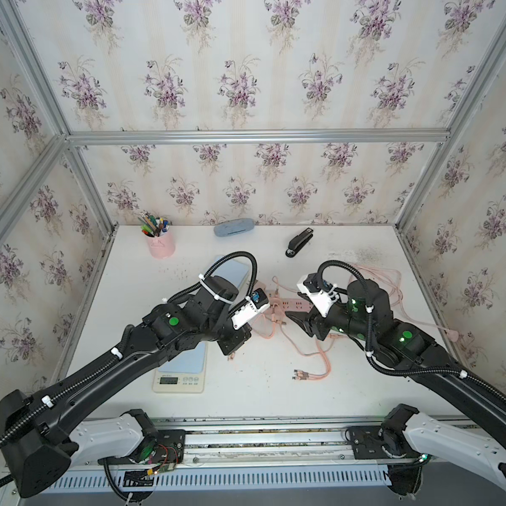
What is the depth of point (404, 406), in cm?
68.3
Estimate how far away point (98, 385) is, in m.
0.425
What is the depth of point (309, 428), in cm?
77.4
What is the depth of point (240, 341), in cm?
62.4
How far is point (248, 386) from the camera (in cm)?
83.7
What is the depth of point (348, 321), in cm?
61.4
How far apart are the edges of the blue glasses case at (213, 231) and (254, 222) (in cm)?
16.2
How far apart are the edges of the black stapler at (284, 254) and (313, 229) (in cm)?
14.9
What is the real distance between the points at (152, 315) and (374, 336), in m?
0.390
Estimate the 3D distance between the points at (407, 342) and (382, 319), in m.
0.053
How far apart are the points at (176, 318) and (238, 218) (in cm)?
76.0
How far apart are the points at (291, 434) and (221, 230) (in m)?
0.710
